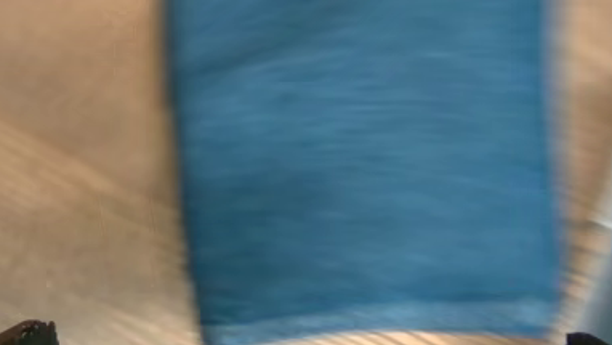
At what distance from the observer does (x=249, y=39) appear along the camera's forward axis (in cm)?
25.9

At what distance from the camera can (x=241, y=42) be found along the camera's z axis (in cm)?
25.9

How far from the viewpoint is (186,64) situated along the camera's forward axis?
26.0cm

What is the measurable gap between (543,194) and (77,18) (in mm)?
278

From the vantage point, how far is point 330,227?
265 mm

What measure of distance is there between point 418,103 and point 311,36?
0.212 feet

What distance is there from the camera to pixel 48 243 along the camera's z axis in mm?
293

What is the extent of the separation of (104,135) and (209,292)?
0.366 ft

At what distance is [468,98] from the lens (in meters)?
0.272

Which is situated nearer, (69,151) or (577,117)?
(69,151)

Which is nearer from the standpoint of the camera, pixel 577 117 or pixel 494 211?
pixel 494 211

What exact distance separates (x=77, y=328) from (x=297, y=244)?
14.1cm

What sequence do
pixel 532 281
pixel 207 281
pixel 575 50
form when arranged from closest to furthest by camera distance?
1. pixel 207 281
2. pixel 532 281
3. pixel 575 50

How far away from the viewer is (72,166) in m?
0.295

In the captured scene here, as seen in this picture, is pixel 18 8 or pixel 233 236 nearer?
pixel 233 236

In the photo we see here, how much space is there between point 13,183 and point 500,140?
269 millimetres

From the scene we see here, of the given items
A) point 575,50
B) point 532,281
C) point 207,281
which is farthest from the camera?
point 575,50

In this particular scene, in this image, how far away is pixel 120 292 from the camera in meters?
0.300

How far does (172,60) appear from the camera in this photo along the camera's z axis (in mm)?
263

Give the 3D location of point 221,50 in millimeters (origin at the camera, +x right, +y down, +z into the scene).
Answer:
(-42, -61, 259)

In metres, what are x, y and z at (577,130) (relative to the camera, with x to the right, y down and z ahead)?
(0.181, -0.028, 0.345)

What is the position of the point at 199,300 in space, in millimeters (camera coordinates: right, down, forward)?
(-53, 64, 261)
